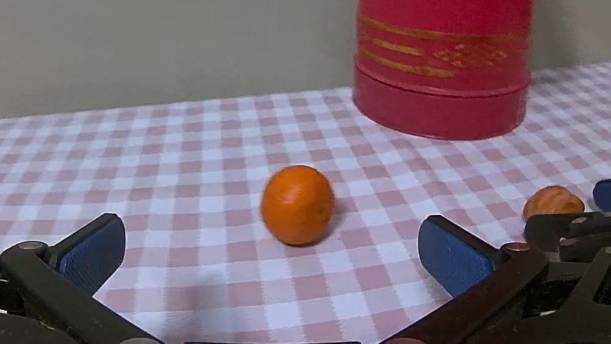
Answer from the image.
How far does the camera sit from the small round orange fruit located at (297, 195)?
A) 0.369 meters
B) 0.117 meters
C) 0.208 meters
C
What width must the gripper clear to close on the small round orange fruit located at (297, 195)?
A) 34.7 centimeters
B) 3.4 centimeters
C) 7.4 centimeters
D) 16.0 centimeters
B
